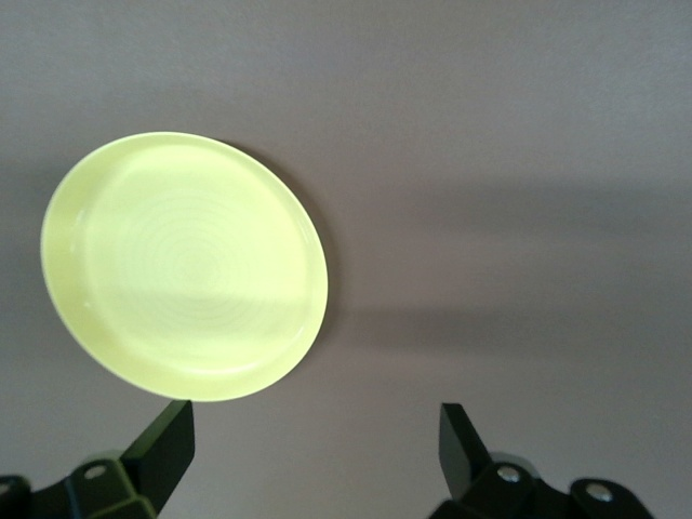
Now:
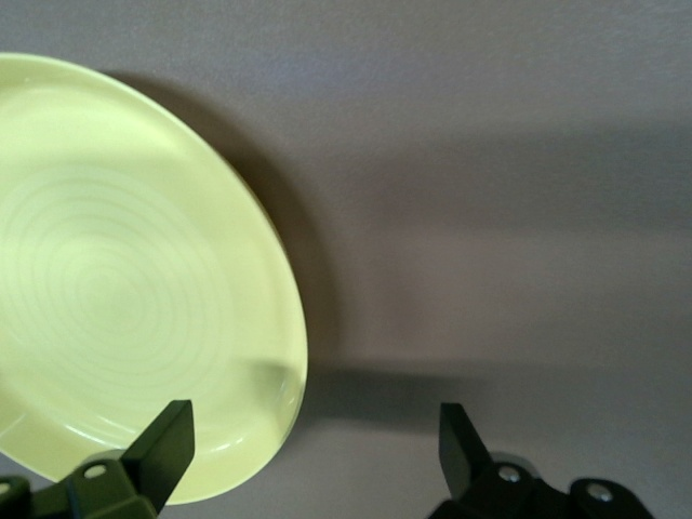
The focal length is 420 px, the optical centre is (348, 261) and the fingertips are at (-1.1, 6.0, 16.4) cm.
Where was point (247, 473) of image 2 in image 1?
[276, 377]
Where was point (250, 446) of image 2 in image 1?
[280, 359]
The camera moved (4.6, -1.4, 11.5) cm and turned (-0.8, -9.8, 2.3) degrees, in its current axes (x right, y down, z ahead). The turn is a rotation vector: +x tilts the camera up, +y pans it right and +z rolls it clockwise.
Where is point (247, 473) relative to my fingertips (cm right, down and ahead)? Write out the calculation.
Match in image 1: (276, 377)
Lens distortion: small
Without the rotation = (276, 377) rotated by (0.8, 9.8, -2.3) degrees = (353, 371)
Parallax in x = 353 - 247 = 106 px
Pixels from centre = 353 - 348 = 5 px
Depth = (focal length * move right - pixels from centre * move ahead) / parallax = (420 * 4.6 - 5 * 11.5) / 106 = (1932 - 57.5) / 106 = 1874.5 / 106 = 17.7 cm
Right of the camera = (x - centre x) * depth / focal length = (247 - 348) * 17.7 / 420 = -4.3 cm
Down from the camera = (y - centre y) * depth / focal length = (473 - 261) * 17.7 / 420 = 8.9 cm
From the fingertips = (right, down, depth) - fingertips = (-4.3, 8.9, 17.7) - (-1.1, 6.0, 16.4) = (-3.2, 2.9, 1.3) cm
Between the fingers? no
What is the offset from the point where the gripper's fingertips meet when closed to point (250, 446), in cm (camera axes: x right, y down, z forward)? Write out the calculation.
Match in image 1: (280, 359)
Lens distortion: small
Without the rotation = (280, 359) rotated by (0.8, 9.8, -2.3) degrees = (356, 353)
Parallax in x = 356 - 250 = 106 px
Pixels from centre = 356 - 348 = 8 px
Depth = (focal length * move right - pixels from centre * move ahead) / parallax = (420 * 4.6 - 8 * 11.5) / 106 = (1932 - 92) / 106 = 1840 / 106 = 17.4 cm
Right of the camera = (x - centre x) * depth / focal length = (250 - 348) * 17.4 / 420 = -4.1 cm
Down from the camera = (y - centre y) * depth / focal length = (446 - 261) * 17.4 / 420 = 7.7 cm
From the fingertips = (right, down, depth) - fingertips = (-4.1, 7.7, 17.4) - (-1.1, 6.0, 16.4) = (-3.0, 1.7, 1.0) cm
Between the fingers? no
